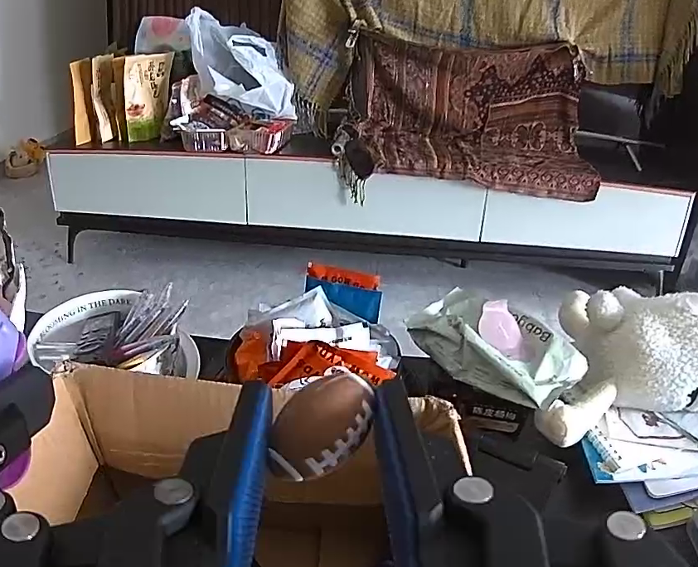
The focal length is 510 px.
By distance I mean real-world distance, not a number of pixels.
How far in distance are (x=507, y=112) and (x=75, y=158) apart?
131.7 cm

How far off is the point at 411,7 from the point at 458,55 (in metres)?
0.192

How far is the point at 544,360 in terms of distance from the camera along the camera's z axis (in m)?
0.403

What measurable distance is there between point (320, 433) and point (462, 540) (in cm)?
4.8

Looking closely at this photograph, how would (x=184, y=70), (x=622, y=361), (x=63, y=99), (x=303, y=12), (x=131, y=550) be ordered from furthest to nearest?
(x=63, y=99), (x=184, y=70), (x=303, y=12), (x=622, y=361), (x=131, y=550)

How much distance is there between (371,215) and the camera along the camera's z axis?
1371 millimetres

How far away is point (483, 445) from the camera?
1.274ft

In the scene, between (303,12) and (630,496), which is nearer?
(630,496)

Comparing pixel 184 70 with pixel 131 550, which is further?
pixel 184 70

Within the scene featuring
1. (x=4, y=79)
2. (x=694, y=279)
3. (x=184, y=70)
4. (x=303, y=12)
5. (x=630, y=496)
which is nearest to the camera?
(x=630, y=496)

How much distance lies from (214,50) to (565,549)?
1.524 metres

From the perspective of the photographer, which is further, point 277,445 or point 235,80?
point 235,80

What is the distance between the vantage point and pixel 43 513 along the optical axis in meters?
0.230

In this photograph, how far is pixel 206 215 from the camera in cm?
141.1

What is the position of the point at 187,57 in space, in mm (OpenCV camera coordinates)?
(-499, -703, 1425)

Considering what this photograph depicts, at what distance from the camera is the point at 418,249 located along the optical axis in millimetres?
1412

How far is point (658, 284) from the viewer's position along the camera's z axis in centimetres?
143.7

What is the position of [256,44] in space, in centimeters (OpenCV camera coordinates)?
(-26.3, -69.2, 134.7)

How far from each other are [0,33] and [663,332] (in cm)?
317.9

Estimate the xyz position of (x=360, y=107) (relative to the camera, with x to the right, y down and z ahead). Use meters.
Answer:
(0.036, -0.514, 1.431)

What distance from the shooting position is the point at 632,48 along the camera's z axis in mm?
1264

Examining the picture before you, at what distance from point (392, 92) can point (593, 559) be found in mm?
1476

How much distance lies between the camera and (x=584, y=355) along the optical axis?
44.7 centimetres
